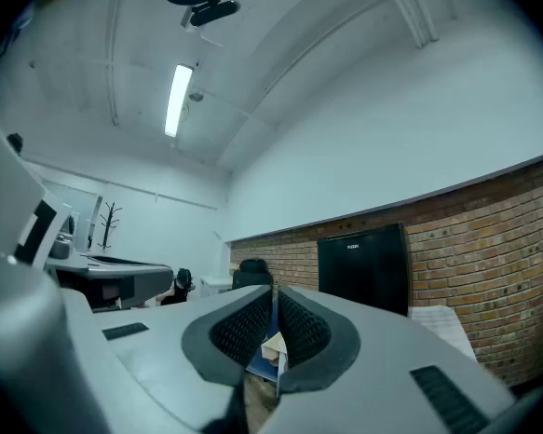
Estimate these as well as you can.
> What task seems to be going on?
No clear task is visible; the gripper is just pointed across a room and isn't clearly handling anything.
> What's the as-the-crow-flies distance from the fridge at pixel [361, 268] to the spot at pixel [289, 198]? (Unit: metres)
approx. 1.09 m
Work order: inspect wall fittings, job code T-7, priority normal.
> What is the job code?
The job code is T-7.
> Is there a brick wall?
Yes, on the right.
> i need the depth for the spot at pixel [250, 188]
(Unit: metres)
approx. 2.34 m
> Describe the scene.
A wide, fisheye view shows a room with white upper walls, a brick lower wall and a lit strip light on the ceiling. A black fridge stands against the bricks, and a dark coat rack is on the left. Pale gripper parts with dark textured pads fill the foreground.
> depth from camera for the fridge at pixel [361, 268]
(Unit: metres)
approx. 0.52 m
